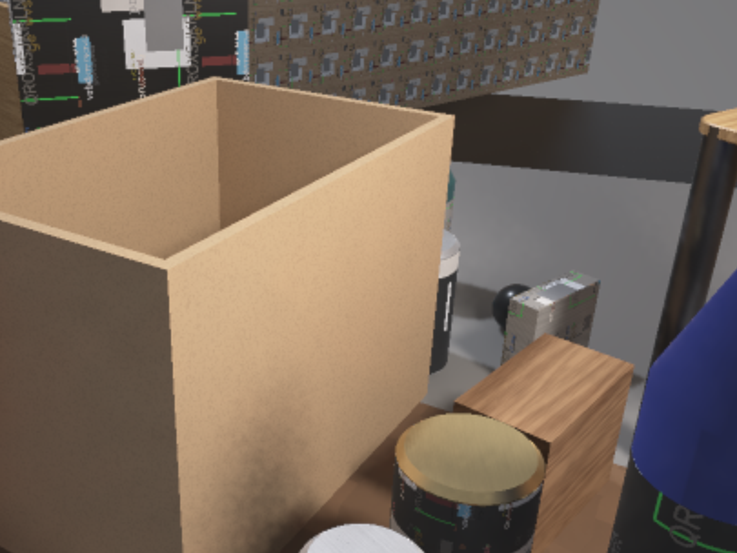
Tell me the distance from the camera to the spot at pixel x=100, y=322.
[A] 0.184 metres
[B] 0.086 metres
[C] 0.394 metres
[C]
Tell me the distance from the camera to the box at x=552, y=311.
[A] 1.172 metres
[B] 0.693 metres
[B]
Tell me the distance from the camera to the spot at pixel x=579, y=315.
[A] 0.728 metres
[B] 3.391 metres
[C] 1.571 metres
[A]
Tell me the distance from the camera to the can at x=468, y=524.
[A] 0.420 metres
[B] 0.216 metres
[A]
Tell me the distance from the camera to the bottle at x=732, y=468.
[A] 0.116 metres
[B] 0.338 metres
[C] 0.198 metres
[B]
